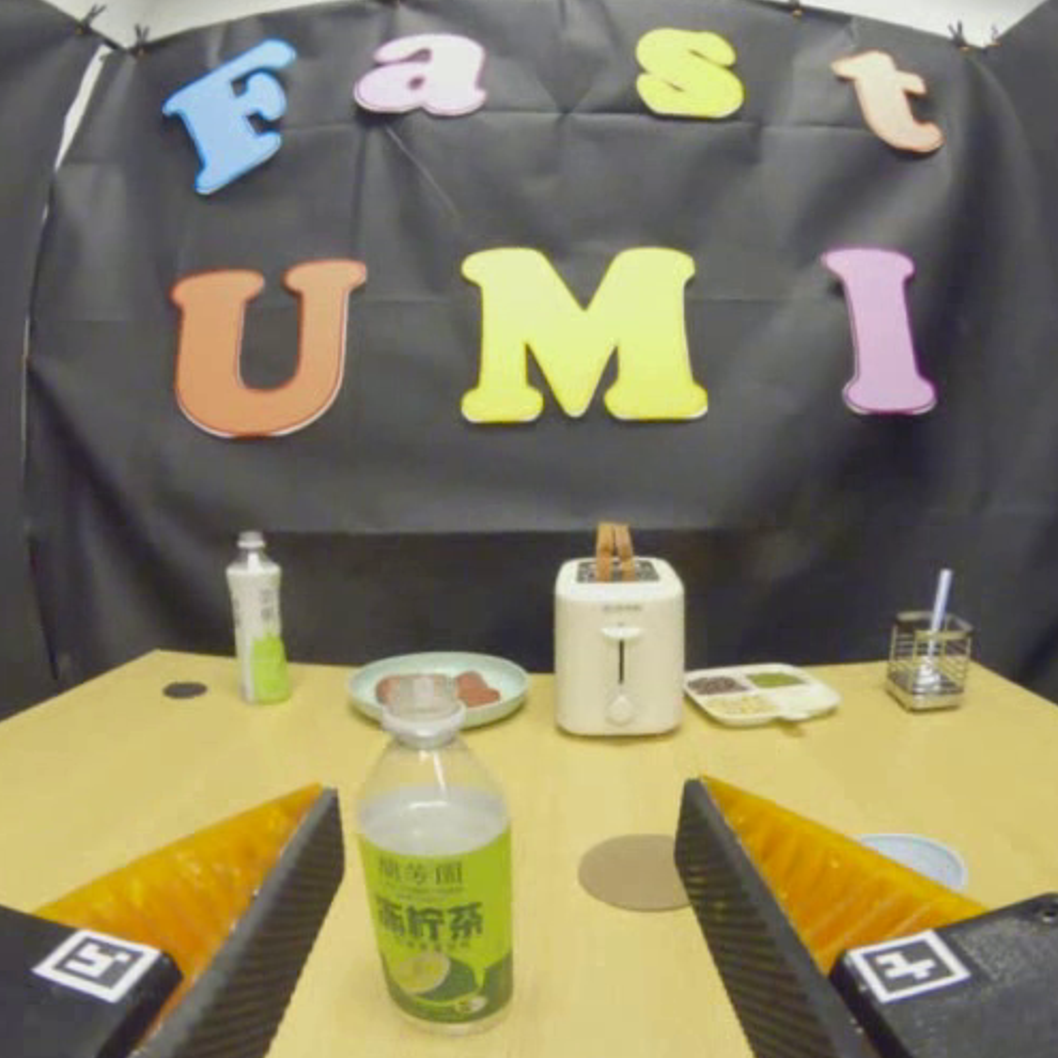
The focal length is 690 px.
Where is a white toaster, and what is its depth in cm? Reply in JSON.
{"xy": [620, 612], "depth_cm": 61.9}
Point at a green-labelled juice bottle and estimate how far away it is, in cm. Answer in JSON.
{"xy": [430, 821], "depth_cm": 22.0}
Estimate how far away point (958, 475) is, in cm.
90.9
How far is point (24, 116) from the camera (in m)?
0.737
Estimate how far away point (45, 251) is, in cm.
85.9
